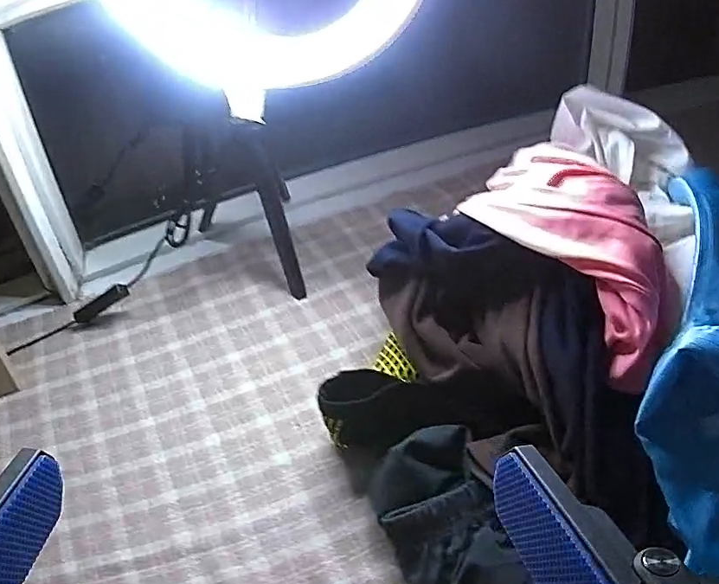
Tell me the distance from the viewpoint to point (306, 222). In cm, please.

approximately 63.5 cm

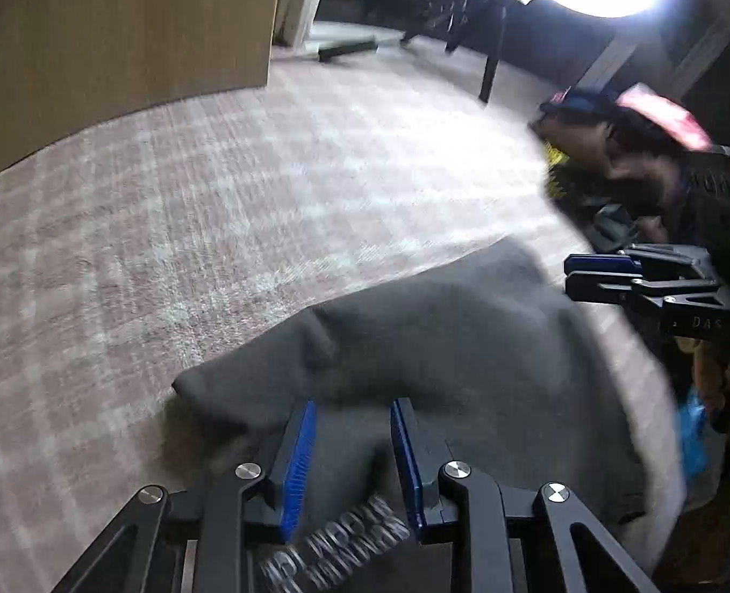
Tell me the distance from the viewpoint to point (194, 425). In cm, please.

approximately 14.0 cm

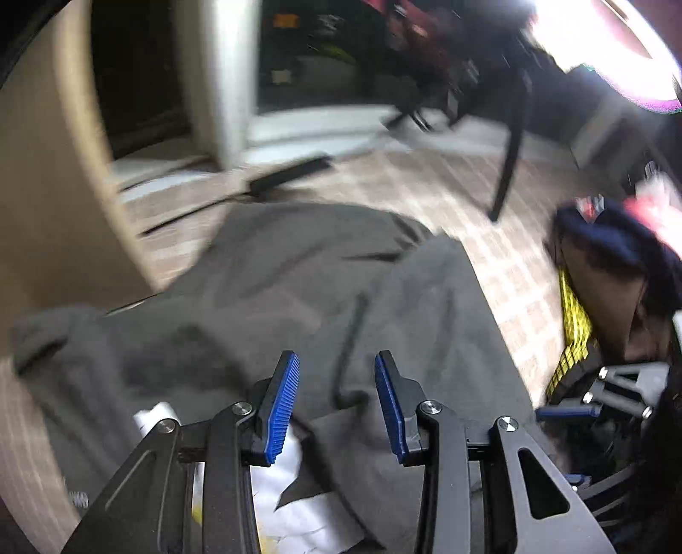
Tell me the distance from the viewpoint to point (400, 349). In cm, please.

approximately 18.6 cm

